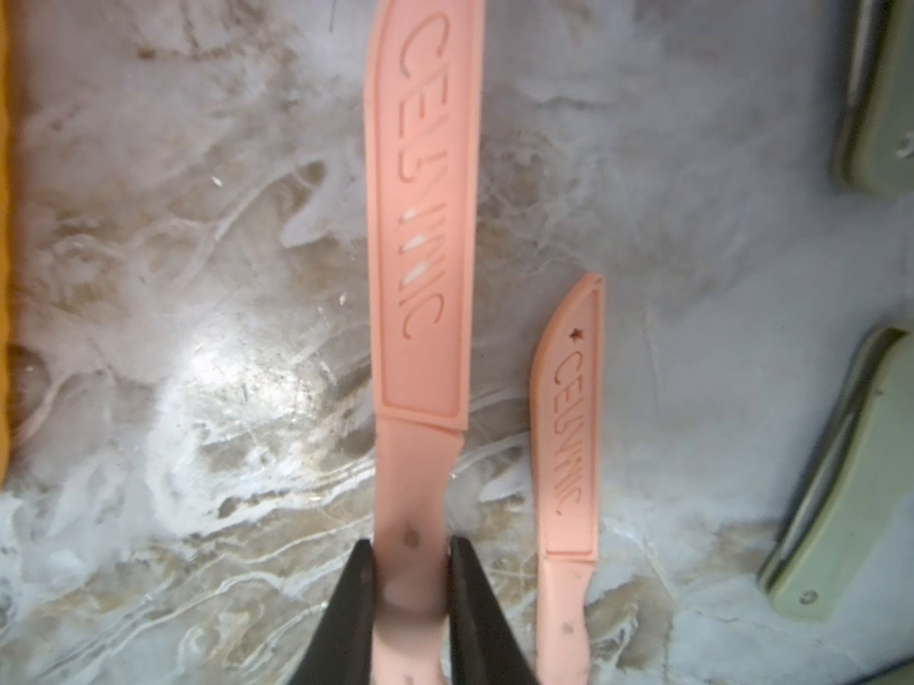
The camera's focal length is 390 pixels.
In gripper coordinates, the offset from the fingertips to the shorter pink knife @ column 570, row 427 is 4.5 cm right, 1.6 cm up and 2.9 cm forward.
The up/down offset of the long pink fruit knife @ column 424, row 236 from the tool axis, in the gripper frame, is 7.2 cm up.
